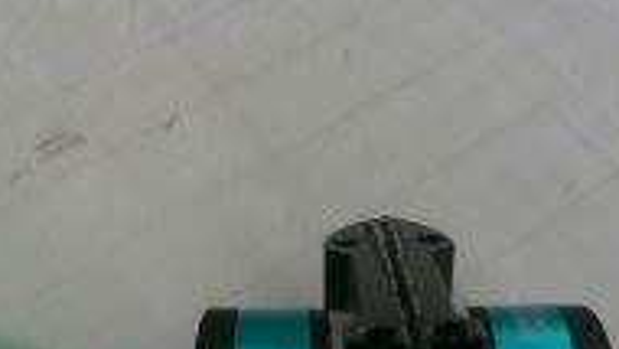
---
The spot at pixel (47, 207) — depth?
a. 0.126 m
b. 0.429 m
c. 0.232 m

a.

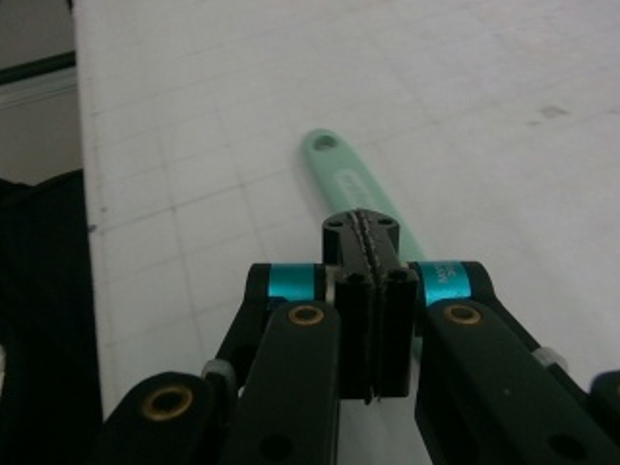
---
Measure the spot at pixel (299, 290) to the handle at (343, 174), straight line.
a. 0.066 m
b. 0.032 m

a.

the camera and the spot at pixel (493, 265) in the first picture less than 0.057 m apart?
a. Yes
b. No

b.

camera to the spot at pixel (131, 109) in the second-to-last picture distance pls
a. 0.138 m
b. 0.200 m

a.

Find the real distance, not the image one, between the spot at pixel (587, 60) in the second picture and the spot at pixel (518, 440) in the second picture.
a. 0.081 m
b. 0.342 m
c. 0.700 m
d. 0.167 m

d.

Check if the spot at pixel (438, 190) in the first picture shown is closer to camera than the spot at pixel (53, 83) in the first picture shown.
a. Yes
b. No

a.

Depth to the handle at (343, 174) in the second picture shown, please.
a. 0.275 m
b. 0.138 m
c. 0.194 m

b.

